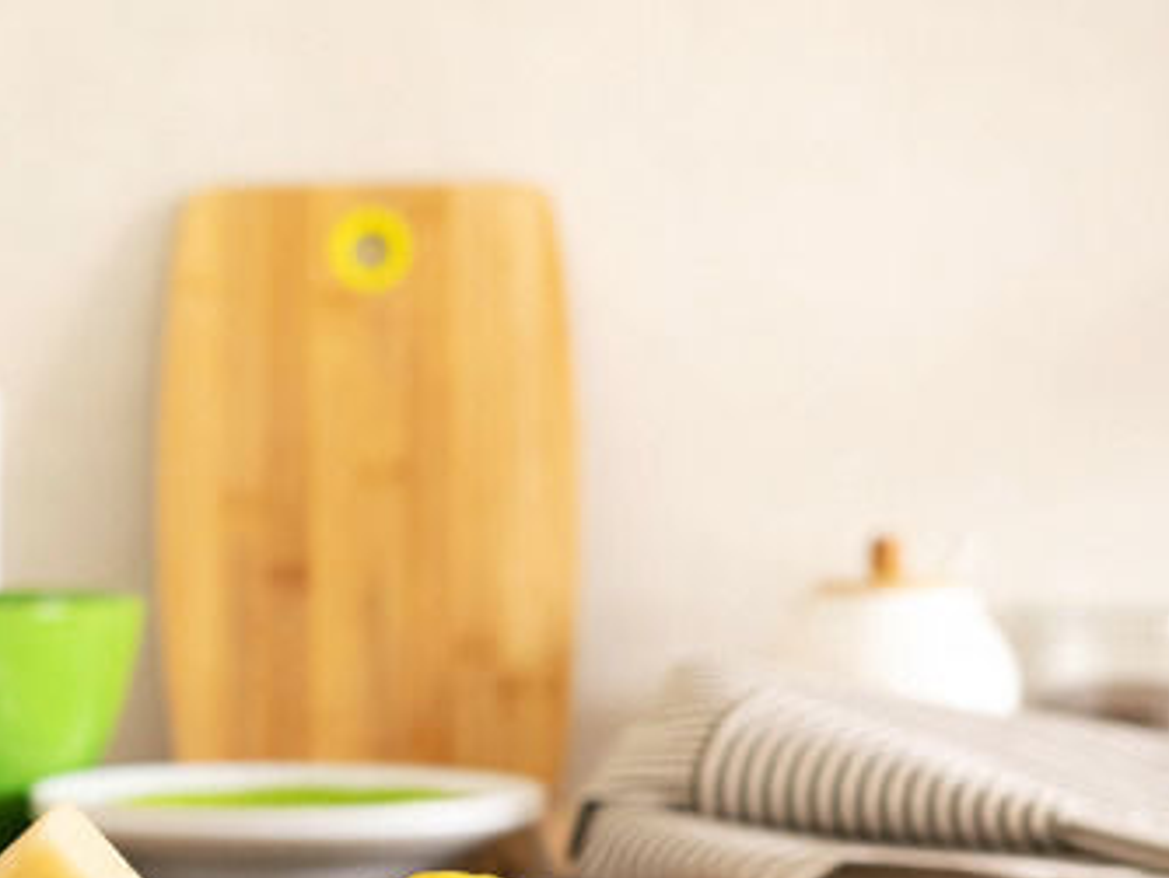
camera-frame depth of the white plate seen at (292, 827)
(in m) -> about 1.31 meters
